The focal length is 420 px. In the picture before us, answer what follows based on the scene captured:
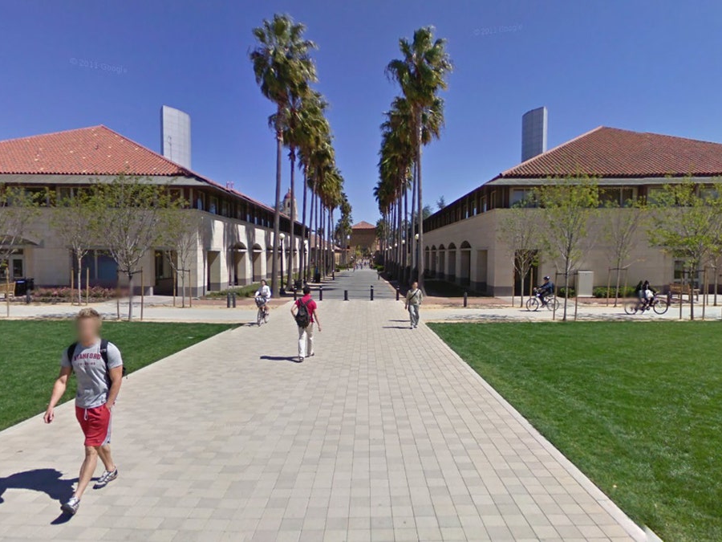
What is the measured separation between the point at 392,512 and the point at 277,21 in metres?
25.4

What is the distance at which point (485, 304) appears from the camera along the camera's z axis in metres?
22.9

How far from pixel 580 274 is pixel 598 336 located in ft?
43.8

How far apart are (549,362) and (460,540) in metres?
7.09

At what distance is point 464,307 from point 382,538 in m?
18.8

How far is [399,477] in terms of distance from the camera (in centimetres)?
434

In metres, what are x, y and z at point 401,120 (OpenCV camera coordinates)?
(2.73, -10.48, 29.16)

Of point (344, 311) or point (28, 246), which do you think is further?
point (28, 246)

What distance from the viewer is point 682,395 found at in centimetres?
716

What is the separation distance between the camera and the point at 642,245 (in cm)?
2736

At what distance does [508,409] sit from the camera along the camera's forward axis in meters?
6.44

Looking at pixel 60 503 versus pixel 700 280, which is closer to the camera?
pixel 60 503

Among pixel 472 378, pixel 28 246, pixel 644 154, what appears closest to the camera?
pixel 472 378

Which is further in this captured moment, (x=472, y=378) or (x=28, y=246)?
(x=28, y=246)

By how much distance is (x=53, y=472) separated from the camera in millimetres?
4187

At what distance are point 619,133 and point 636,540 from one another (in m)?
35.1

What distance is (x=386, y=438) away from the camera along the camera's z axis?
5.34 metres

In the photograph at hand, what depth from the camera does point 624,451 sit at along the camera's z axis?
5.01 metres

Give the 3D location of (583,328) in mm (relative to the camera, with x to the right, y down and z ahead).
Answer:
(7630, 1966, 14880)

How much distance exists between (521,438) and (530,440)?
11cm

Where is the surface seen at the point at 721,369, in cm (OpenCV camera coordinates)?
(728, 200, 893)

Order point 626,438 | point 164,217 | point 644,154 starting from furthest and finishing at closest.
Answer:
point 644,154, point 164,217, point 626,438

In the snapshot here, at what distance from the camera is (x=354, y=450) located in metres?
4.95
